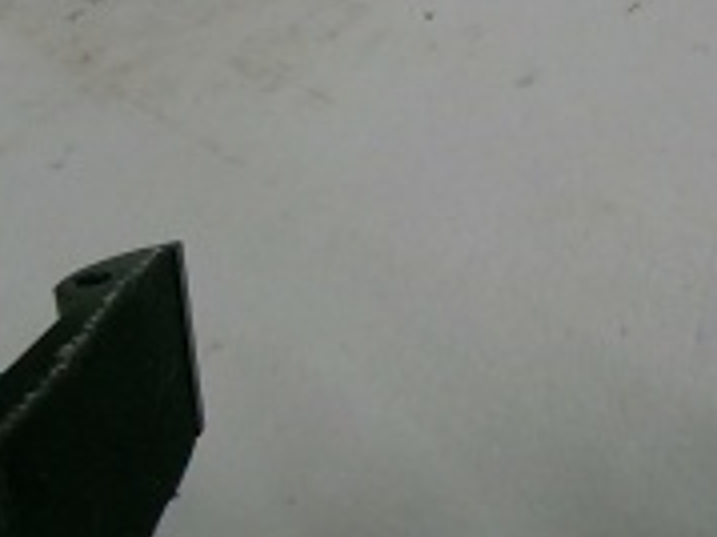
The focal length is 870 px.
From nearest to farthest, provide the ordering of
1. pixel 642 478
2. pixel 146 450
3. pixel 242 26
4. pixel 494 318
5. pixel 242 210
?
pixel 146 450 < pixel 642 478 < pixel 494 318 < pixel 242 210 < pixel 242 26

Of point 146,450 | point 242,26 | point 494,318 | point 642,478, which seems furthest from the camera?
point 242,26

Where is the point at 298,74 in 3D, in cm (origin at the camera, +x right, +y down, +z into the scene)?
(-1.2, -4.1, 18.3)

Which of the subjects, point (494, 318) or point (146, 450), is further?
point (494, 318)

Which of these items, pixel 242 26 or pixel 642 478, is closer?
pixel 642 478

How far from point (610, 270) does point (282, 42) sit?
9.3 centimetres

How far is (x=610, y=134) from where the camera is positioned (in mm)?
156

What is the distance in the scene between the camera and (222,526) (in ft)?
0.40

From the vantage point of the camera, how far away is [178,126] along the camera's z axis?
0.586 ft

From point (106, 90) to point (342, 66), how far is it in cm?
5.1

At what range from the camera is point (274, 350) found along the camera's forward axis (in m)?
0.14

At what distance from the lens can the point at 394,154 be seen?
162 mm

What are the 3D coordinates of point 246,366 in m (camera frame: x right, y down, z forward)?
(-0.017, 0.015, 0.138)

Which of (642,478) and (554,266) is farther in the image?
(554,266)

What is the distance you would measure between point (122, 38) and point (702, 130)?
0.13 m

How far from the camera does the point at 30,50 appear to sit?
0.20m

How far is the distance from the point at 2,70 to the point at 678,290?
155mm

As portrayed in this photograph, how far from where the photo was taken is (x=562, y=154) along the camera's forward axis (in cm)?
15.5

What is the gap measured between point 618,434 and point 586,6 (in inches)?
4.02

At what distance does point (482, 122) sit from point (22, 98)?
0.10 m

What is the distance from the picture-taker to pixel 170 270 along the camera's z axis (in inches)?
3.83

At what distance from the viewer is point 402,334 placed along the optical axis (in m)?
0.14

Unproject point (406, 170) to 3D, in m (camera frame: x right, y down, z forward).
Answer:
(0.009, -0.018, 0.159)
